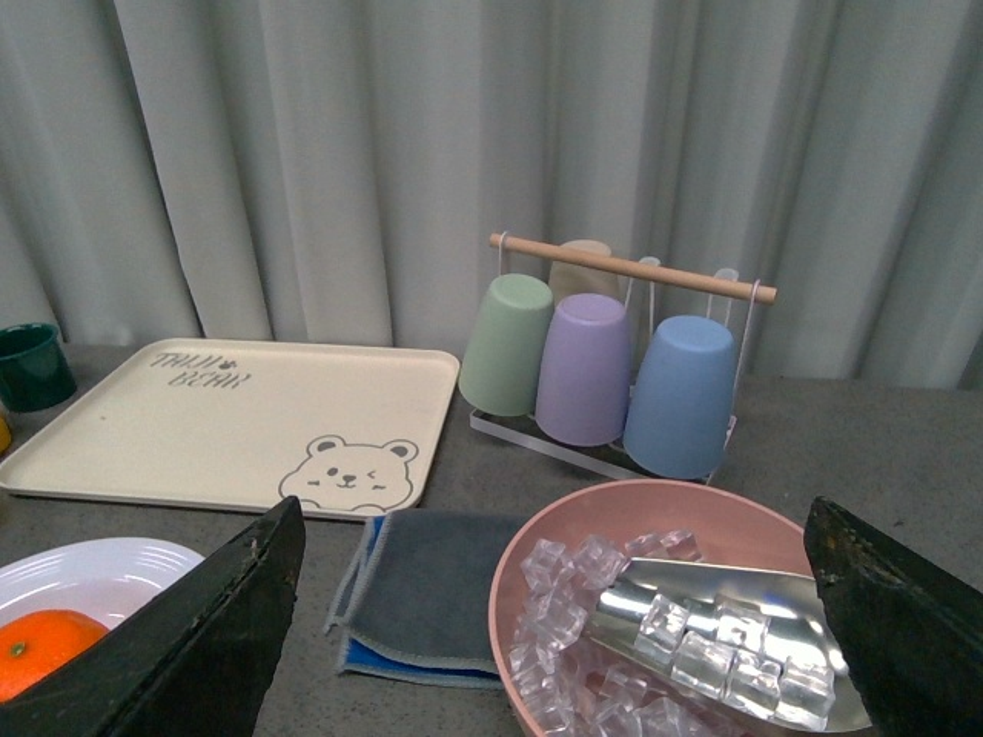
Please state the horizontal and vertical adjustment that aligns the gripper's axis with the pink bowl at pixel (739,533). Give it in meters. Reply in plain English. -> 0.145 m right and 0.204 m down to line up with the pink bowl at pixel (739,533).
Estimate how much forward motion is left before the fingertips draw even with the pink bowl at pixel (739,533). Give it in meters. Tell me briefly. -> Around 0.203 m to go.
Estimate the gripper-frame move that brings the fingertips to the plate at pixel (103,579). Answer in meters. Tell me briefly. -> Shift 0.277 m left, 0.261 m down and 0.215 m forward.
